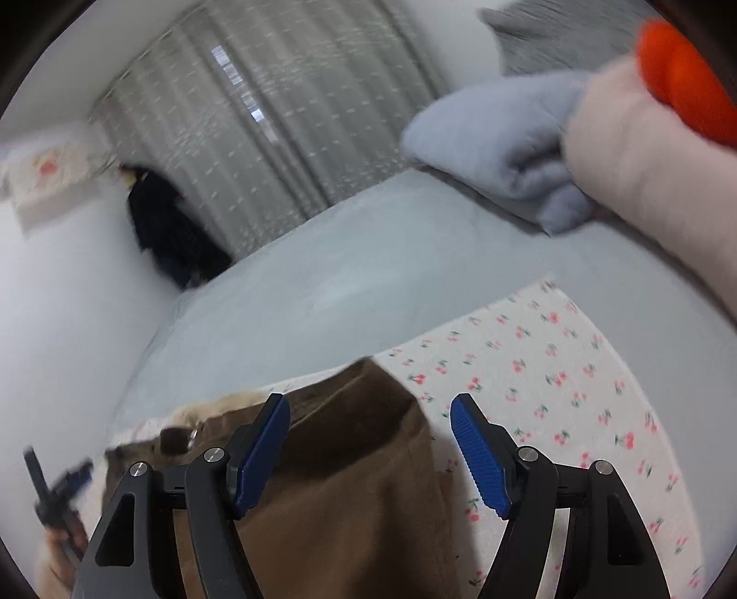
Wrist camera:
how far away is the surface at (615, 311) from the camera in this shot
In metres, please.
=> 0.23 m
Locate a cherry-print sheet and estimate the distance from the camera (metres).
=> (553, 392), 0.22 m
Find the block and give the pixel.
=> block not found
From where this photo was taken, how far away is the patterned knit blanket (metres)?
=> no patterned knit blanket in this image
Could you estimate how far the surface at (149, 243) is from the camera (metres)?
=> 1.83 m
Point to the folded blue blanket.
=> (498, 148)
